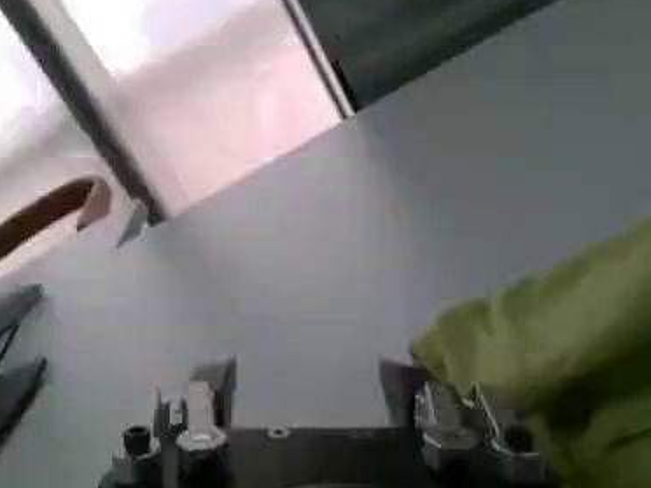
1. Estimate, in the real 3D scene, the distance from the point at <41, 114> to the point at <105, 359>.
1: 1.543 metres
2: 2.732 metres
1
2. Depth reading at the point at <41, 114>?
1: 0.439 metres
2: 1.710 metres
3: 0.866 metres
2
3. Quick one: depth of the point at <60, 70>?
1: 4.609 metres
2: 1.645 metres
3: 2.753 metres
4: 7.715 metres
2
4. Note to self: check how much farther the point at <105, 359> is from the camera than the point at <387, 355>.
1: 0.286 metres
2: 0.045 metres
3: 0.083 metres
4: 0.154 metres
4
